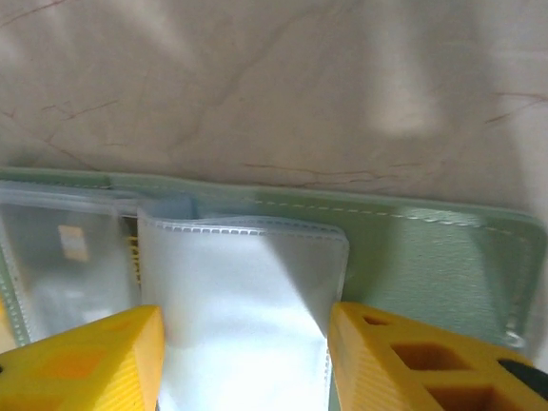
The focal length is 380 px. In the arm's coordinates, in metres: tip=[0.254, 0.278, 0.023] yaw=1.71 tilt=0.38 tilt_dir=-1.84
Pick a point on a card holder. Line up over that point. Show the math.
Card holder: pixel (246, 287)
Spot straight below the gripper: (245, 325)
Offset right in the image ≈ 0.001 m
Offset up in the image ≈ 0.011 m
Image right, in the arm's axes = (cos(yaw), sin(yaw)) = (cos(1.71), sin(1.71)) = (-0.139, 0.990)
Image up, in the arm's axes = (-sin(yaw), cos(yaw)) = (-0.990, -0.139)
Move = offset right × image right + offset up × image up = 0.001 × (-0.139, 0.990) + 0.011 × (-0.990, -0.139) = (-0.011, -0.001) m
New position = tip + move = (0.254, 0.278) + (-0.011, -0.001) = (0.243, 0.277) m
Distance to move = √((-0.011)² + (-0.001)²) = 0.011 m
Lined up before the move (within 0.02 m)? 0.011 < 0.02, so yes
